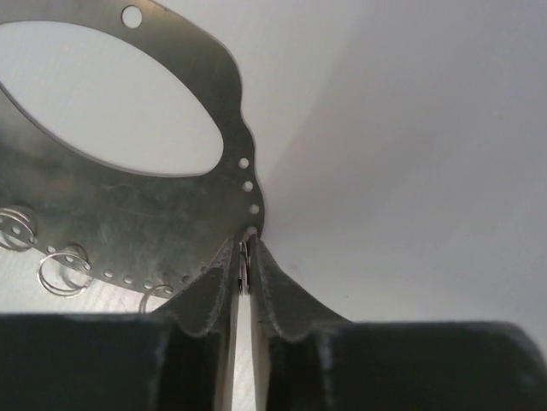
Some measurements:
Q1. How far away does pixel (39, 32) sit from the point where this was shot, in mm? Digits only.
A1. 149

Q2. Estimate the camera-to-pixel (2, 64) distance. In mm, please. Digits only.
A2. 152

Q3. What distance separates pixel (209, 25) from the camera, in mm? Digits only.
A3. 146

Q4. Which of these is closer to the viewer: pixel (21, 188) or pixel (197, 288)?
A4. pixel (197, 288)

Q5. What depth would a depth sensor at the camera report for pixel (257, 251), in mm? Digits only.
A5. 126

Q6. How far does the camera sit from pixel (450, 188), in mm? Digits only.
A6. 151

